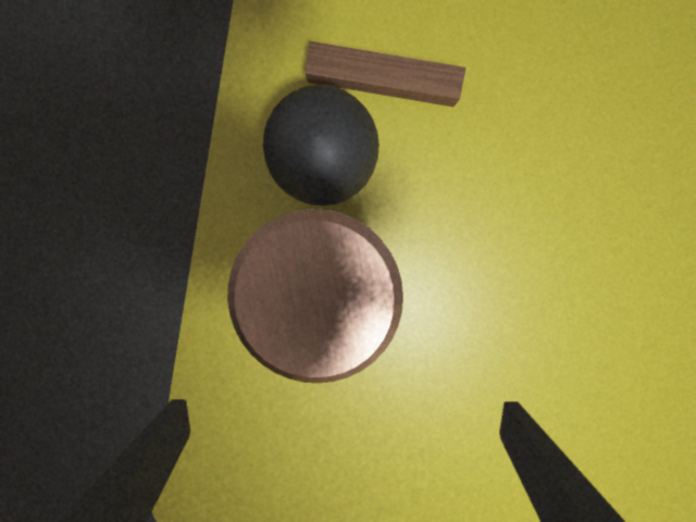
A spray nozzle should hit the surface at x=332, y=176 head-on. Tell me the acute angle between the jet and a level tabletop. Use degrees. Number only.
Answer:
51
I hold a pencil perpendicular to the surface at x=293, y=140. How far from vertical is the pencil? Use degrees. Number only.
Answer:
22
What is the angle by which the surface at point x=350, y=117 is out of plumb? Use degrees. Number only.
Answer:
53
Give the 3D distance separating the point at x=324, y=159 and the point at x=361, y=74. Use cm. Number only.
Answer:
8
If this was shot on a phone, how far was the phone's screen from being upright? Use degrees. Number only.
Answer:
84
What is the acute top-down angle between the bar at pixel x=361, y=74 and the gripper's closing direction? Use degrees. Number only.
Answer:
9
